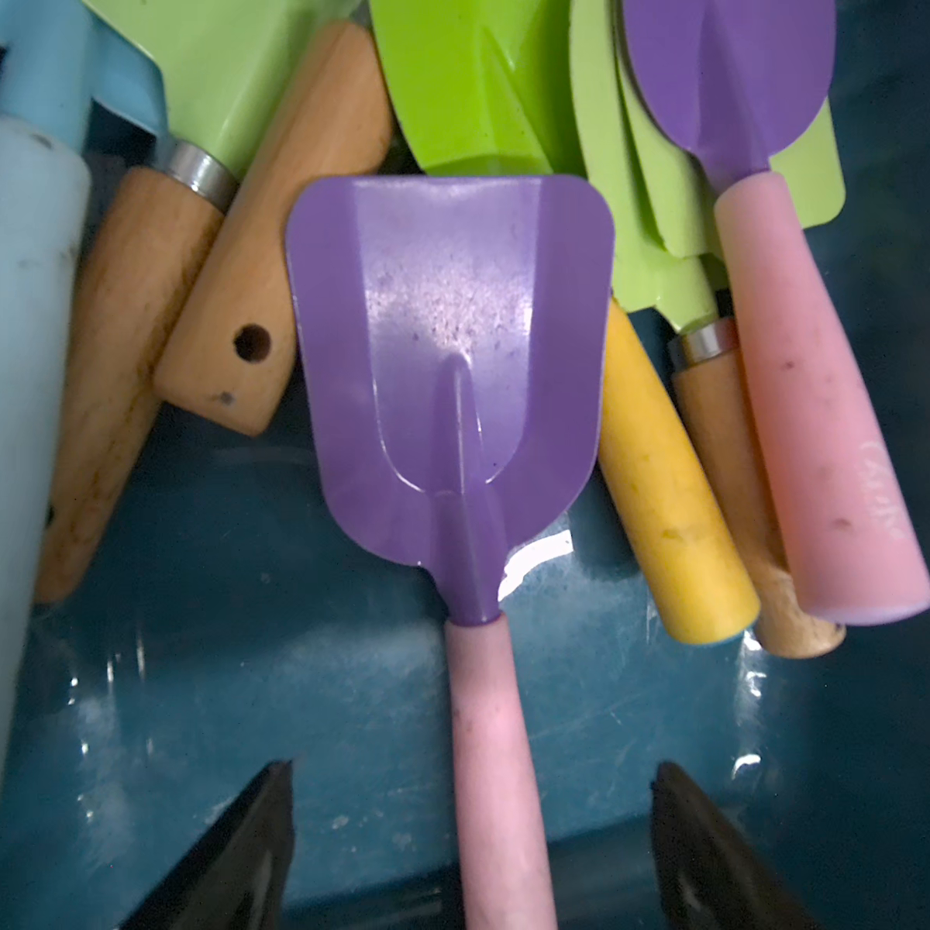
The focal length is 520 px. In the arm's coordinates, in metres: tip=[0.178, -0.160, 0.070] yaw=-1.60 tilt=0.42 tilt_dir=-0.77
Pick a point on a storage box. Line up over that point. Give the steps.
Storage box: at (258, 691)
Where the gripper would land: (424, 609)
Gap right in the picture ~ -0.046 m
Gap up in the picture ~ -0.017 m
Picture right, in the arm's axes = (cos(yaw), sin(yaw)) = (cos(-1.60), sin(-1.60)) = (-0.029, -1.000)
Picture up, in the arm's axes = (-sin(yaw), cos(yaw)) = (1.000, -0.029)
Move = gap right * picture right + gap up * picture up = -0.046 * (-0.029, -1.000) + (-0.017) * (1.000, -0.029) = (-0.016, 0.046) m
Goal = tip + move = (0.178, -0.160) + (-0.016, 0.046) = (0.162, -0.114) m
Length of the move = sqrt((-0.016)**2 + 0.046**2) = 0.049 m
Lined up already (within 0.02 m)? 0.049 >= 0.02, so no
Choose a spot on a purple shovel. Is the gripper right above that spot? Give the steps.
Purple shovel: at (445, 338)
Where the gripper would land: (424, 609)
Gap right in the picture ~ 0.001 m
Gap up in the picture ~ 0.070 m
Picture right, in the arm's axes = (cos(yaw), sin(yaw)) = (cos(-1.60), sin(-1.60)) = (-0.029, -1.000)
Picture up, in the arm's axes = (-sin(yaw), cos(yaw)) = (1.000, -0.029)
Move = gap right * picture right + gap up * picture up = 0.001 * (-0.029, -1.000) + 0.070 * (1.000, -0.029) = (0.070, -0.003) m
Goal = tip + move = (0.178, -0.160) + (0.070, -0.003) = (0.248, -0.163) m
Length of the move = sqrt(0.070**2 + (-0.003)**2) = 0.070 m
Lined up (within 0.02 m)? 0.070 >= 0.02, so no
